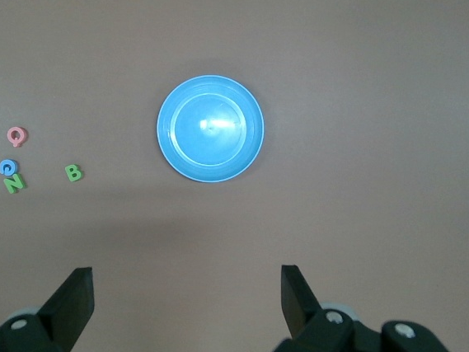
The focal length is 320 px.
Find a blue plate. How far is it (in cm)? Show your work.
Pixel: (210, 124)
Edge pixels: (157, 129), (263, 129)
Size in pixels = 263 - 157 = 106 px
Actual size: about 19.5 cm
Distance = focal length * actual size / size in pixels = 320 * 19.5 / 106 = 58.9 cm
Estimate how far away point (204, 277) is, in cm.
62.2
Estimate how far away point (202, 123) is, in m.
0.61
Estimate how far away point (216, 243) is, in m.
0.62
